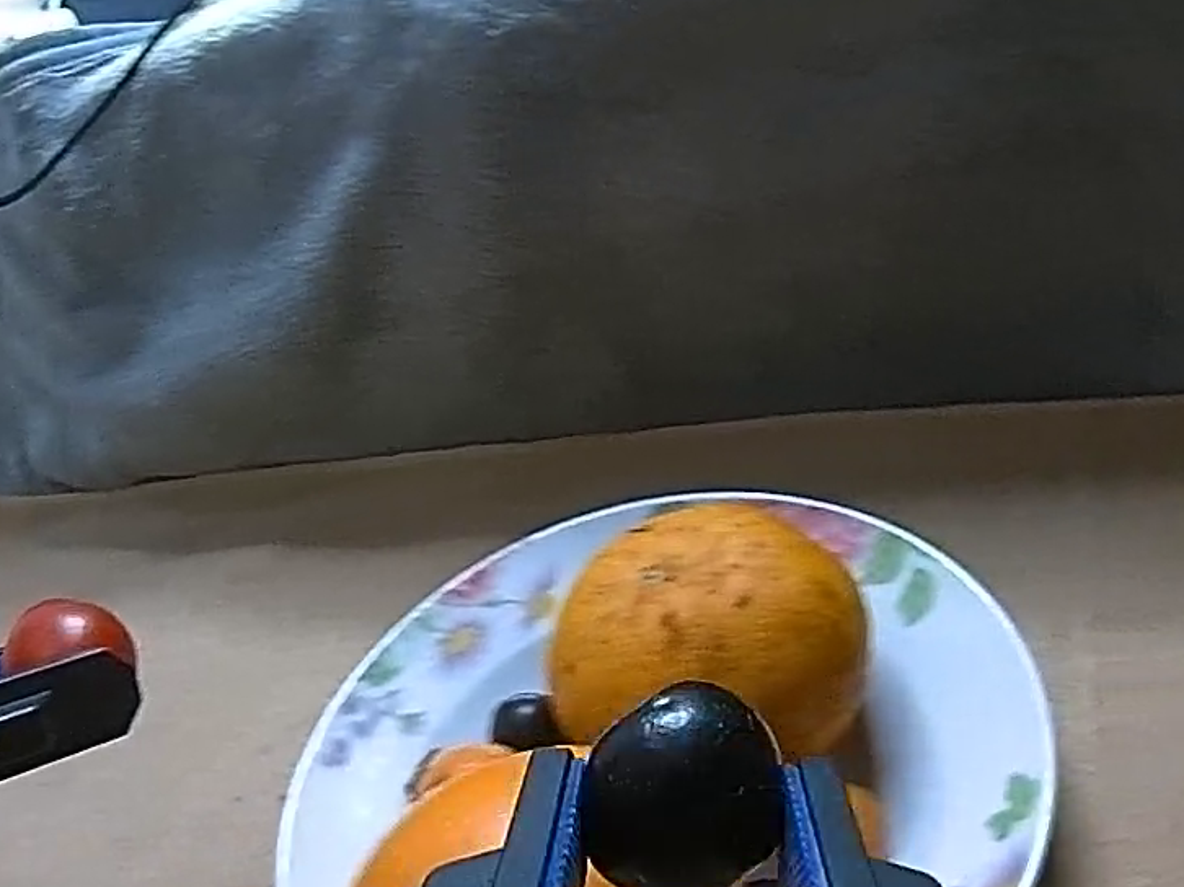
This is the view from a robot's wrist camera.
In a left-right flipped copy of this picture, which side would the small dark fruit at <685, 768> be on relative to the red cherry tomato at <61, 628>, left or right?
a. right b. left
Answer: b. left
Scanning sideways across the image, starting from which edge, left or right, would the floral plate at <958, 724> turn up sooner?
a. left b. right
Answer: b. right
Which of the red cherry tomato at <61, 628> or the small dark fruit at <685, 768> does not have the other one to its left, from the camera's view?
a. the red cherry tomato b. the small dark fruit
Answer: a. the red cherry tomato
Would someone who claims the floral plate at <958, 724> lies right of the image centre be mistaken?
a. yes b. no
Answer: b. no
